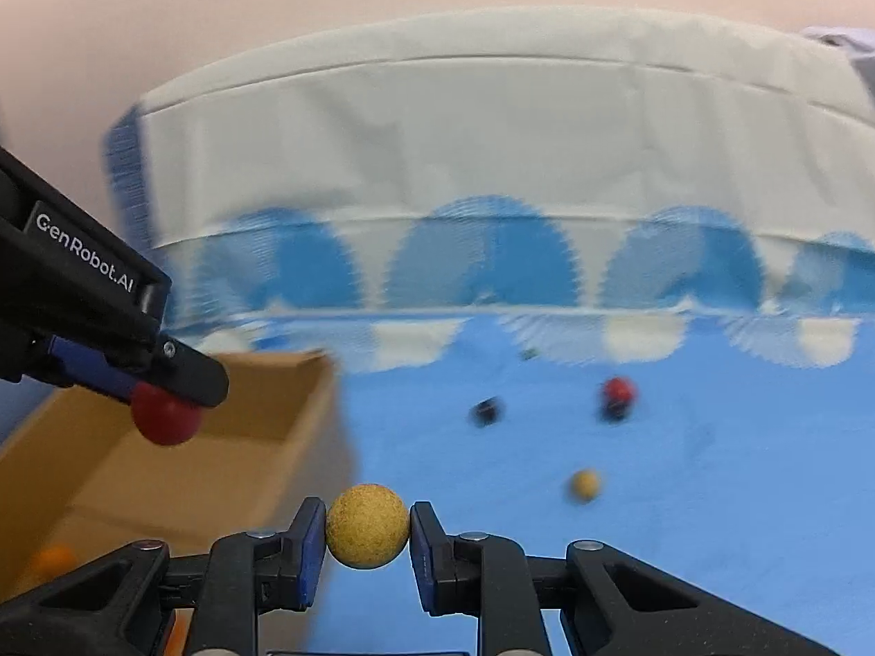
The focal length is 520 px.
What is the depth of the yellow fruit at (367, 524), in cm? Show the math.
Real span ≈ 2.2 cm
Edges: (367, 484), (367, 568)
Span in the image = 568 - 484 = 84 px
Distance from the camera = focal length × real span / span in the image = 520 × 2.2 / 84 = 13.6 cm
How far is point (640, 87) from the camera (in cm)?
53.3
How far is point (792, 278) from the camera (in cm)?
56.4
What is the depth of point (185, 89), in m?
0.652
